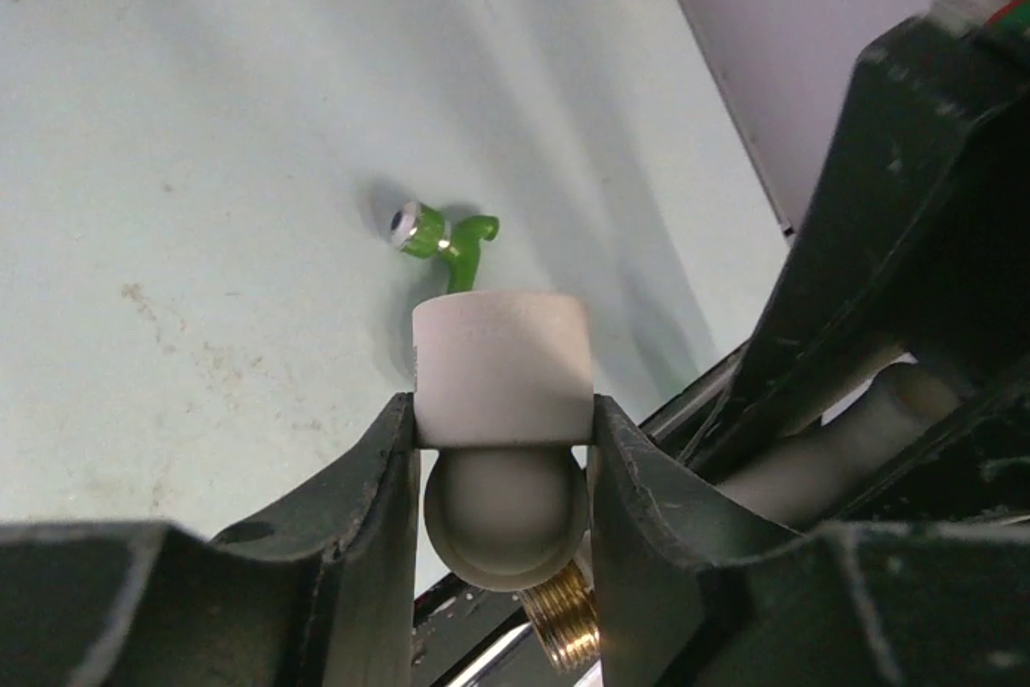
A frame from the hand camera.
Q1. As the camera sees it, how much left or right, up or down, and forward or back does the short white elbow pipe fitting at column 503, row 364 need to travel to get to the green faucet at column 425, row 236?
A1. 6.7 cm to the left / 7.5 cm up / 33.7 cm forward

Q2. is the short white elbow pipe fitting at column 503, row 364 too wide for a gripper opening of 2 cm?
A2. Yes

